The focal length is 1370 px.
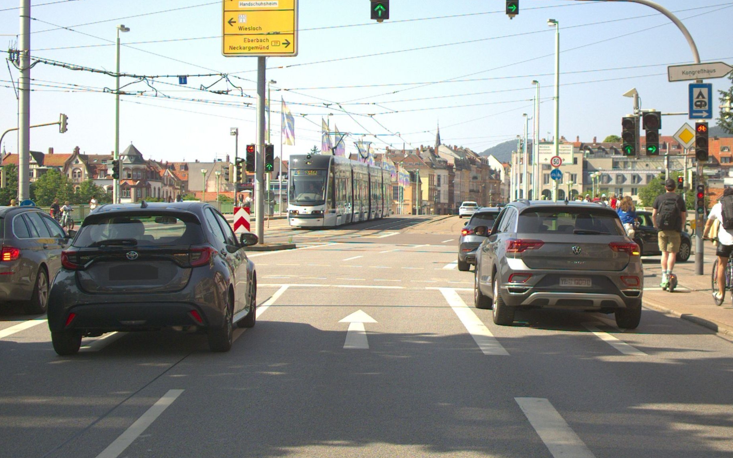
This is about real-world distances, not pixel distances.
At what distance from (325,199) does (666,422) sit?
56185 mm

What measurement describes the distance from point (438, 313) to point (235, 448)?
1009cm

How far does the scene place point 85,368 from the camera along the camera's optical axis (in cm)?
1237

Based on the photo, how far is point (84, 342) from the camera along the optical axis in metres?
12.7

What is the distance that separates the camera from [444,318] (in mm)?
17438

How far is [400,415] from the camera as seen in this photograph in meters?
9.62

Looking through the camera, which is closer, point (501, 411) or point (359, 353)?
point (501, 411)

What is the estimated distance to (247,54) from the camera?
41614mm

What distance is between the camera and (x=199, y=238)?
12.6 meters

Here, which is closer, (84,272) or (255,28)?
(84,272)

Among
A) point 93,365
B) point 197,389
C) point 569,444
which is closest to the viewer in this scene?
point 569,444

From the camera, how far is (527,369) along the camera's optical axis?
12.4 meters

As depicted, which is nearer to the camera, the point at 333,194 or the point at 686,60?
the point at 686,60

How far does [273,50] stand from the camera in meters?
41.4

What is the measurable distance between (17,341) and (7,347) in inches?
25.7

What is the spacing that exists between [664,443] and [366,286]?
14950 millimetres

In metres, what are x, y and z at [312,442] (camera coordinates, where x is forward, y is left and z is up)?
(8.62, 0.34, -1.33)

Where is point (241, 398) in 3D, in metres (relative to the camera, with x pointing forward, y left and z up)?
(10.49, 0.96, -1.29)

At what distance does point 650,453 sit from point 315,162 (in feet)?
190

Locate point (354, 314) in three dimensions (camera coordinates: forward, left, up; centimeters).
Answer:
(1777, 16, -109)

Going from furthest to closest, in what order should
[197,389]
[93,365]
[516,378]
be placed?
[93,365] > [516,378] > [197,389]

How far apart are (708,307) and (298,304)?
5895mm

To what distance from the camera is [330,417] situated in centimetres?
950
